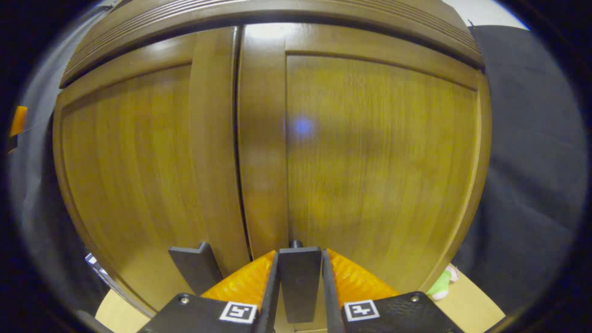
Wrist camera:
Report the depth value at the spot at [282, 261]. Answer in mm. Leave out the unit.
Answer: 117
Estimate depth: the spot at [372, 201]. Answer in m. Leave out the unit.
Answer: 0.16
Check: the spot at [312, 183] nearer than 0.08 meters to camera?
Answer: No.
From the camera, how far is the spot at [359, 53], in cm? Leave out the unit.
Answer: 12
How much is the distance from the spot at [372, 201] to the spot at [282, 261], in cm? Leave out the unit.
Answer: 9
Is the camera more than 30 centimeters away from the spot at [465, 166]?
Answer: No.
